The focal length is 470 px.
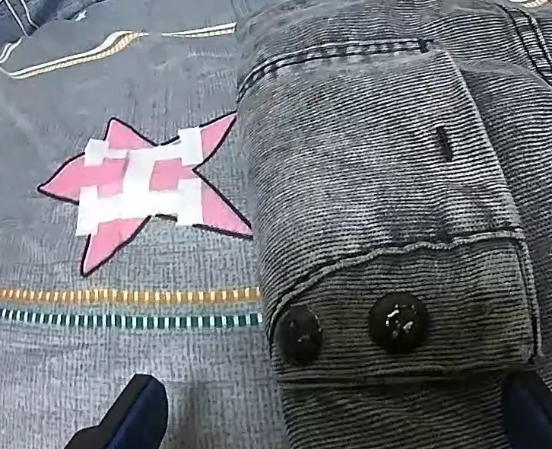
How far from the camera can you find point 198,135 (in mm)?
221

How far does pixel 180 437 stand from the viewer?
0.443 feet

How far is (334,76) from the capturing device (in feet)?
0.534

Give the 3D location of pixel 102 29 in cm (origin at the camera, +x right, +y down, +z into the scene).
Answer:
(-14.3, -15.7, 33.7)

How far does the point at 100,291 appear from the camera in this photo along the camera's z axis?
17.4 centimetres

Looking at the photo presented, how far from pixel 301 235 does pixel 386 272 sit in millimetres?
25

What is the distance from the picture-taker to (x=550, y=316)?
0.123 meters

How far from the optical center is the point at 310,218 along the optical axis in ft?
0.422

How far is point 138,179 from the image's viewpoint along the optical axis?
0.208 m

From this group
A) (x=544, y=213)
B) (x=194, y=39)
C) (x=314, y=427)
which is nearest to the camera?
(x=314, y=427)

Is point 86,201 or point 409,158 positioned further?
point 86,201

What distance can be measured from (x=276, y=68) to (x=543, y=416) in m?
0.145

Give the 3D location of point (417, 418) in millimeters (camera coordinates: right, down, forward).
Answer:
(34, 48, 104)

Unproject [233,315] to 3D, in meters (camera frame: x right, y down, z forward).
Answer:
(-0.015, 0.031, 0.160)

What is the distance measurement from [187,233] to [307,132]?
66mm

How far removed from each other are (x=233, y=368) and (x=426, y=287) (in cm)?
6.9

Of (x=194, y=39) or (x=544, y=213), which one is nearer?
(x=544, y=213)

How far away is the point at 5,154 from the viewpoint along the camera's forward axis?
0.243 meters

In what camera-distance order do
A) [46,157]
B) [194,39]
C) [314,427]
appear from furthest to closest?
[194,39]
[46,157]
[314,427]

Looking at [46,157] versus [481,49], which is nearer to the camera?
[481,49]

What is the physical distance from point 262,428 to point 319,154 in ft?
0.282

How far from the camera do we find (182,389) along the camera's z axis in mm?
145

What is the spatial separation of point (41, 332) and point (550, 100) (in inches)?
8.44
